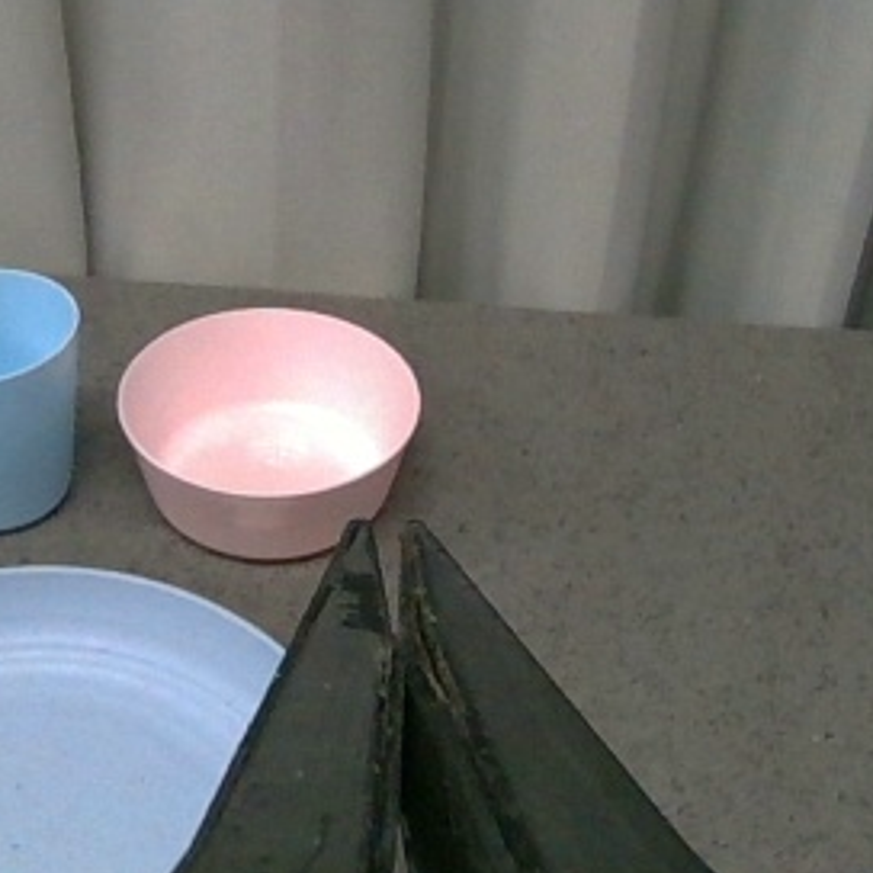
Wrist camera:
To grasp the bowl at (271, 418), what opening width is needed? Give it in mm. roughly 113 mm
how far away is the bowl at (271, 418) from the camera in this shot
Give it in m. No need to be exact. 0.56 m from the camera.
